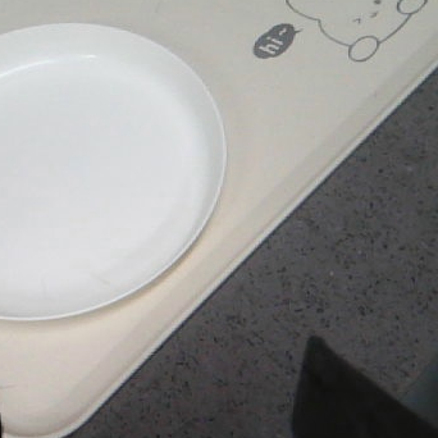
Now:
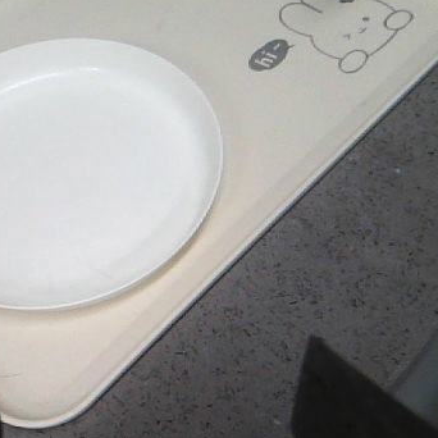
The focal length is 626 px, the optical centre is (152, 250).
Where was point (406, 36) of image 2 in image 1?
[420, 21]
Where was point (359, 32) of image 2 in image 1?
[370, 16]
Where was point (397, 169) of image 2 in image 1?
[409, 167]
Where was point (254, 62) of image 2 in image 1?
[258, 48]
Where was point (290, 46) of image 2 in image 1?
[296, 31]
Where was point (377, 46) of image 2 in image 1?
[389, 32]
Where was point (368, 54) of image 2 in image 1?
[379, 41]
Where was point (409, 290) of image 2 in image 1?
[420, 298]
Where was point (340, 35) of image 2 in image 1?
[349, 19]
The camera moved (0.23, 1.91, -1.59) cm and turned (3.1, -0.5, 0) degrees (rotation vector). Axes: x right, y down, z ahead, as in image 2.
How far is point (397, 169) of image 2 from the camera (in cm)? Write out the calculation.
Match in image 1: (409, 167)
Lens distortion: small
Corrected for the turn = (409, 167) rotated by (-3.1, 0.5, 0) degrees = (414, 201)
Shift in y = 201 - 169 = 32 px
Pixels from centre = 201 - 250 = -49 px
Depth = (focal length · move down - pixels from centre · move ahead) / shift = (626 · 1.91 - (-49) · (-1.59)) / 32 = (1195.66 - 77.91) / 32 = 1117.75 / 32 = 34.9 cm
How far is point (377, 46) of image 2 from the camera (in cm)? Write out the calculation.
Match in image 1: (389, 32)
Lens distortion: small
Corrected for the turn = (389, 32) rotated by (-3.1, 0.5, 0) degrees = (391, 69)
Shift in y = 69 - 46 = 23 px
Pixels from centre = 69 - 250 = -181 px
Depth = (focal length · move down - pixels from centre · move ahead) / shift = (626 · 1.91 - (-181) · (-1.59)) / 23 = (1195.66 - 287.79) / 23 = 907.87 / 23 = 39.5 cm
